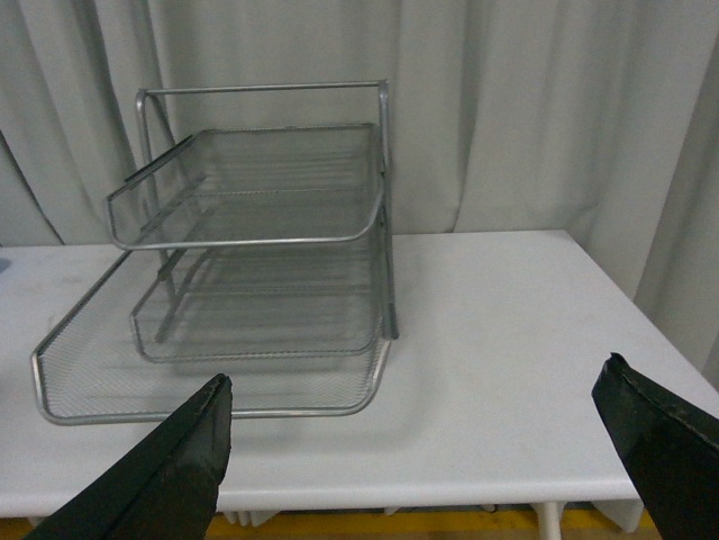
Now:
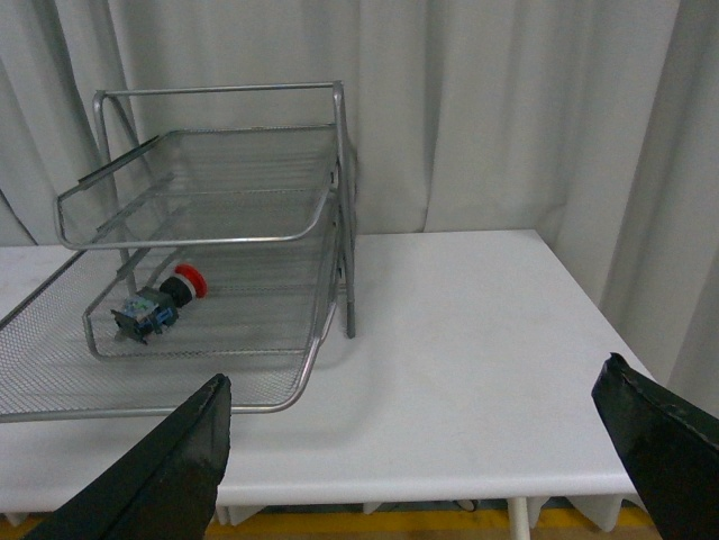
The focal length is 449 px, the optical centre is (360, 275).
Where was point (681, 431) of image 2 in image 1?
on the gripper
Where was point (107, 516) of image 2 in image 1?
on the gripper
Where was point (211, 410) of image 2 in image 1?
on the gripper
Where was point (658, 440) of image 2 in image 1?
on the gripper
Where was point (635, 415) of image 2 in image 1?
on the gripper
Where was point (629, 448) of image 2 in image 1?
on the gripper
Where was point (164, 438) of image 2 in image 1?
on the gripper
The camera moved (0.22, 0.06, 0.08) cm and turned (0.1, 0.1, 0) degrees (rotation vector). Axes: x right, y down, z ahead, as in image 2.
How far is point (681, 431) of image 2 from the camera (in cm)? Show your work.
In image 1: it moves with the camera, so can't triangulate
Estimated depth ≈ 7.5 cm
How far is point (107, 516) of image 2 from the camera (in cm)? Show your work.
In image 1: it moves with the camera, so can't triangulate
Estimated depth ≈ 6.2 cm
